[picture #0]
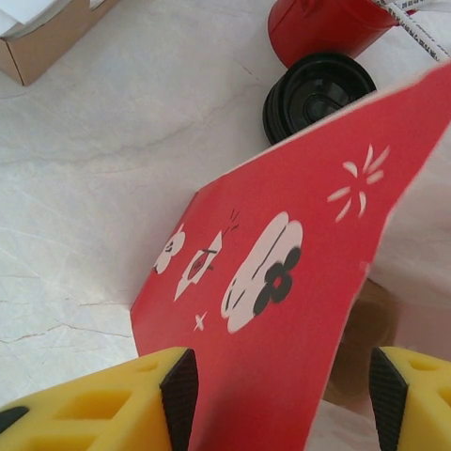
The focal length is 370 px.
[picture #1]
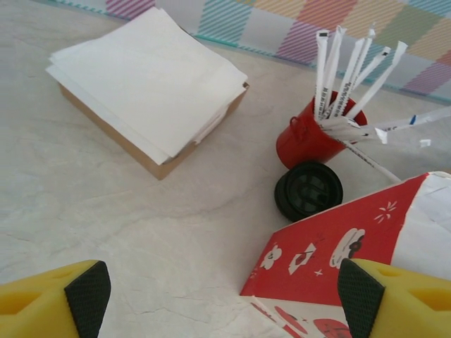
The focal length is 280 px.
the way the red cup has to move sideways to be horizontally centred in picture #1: left.
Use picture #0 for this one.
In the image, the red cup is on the right.
